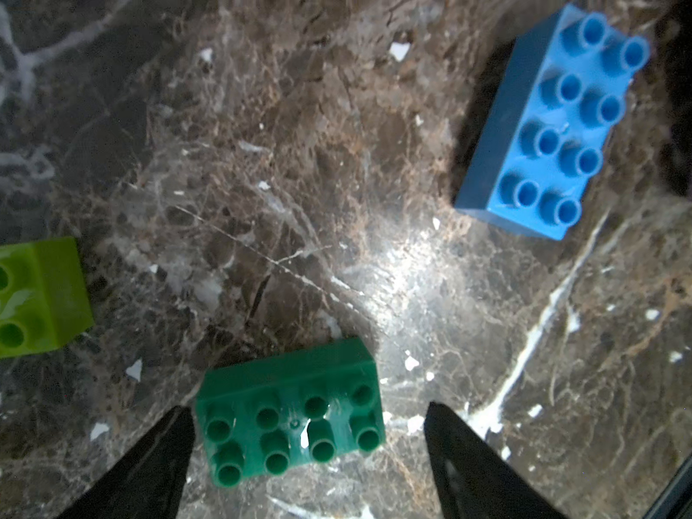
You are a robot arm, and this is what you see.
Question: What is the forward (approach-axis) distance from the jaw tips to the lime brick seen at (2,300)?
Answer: 0.7 cm.

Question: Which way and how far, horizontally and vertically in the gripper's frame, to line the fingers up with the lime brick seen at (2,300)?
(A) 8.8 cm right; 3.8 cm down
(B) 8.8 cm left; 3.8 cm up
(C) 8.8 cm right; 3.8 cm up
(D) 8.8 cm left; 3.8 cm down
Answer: (B)

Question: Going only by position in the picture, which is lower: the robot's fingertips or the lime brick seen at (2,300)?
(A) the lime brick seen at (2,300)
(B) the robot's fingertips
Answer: (B)

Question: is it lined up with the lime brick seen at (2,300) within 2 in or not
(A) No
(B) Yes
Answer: (A)

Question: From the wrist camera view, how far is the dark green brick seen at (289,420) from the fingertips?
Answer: 0.9 cm.

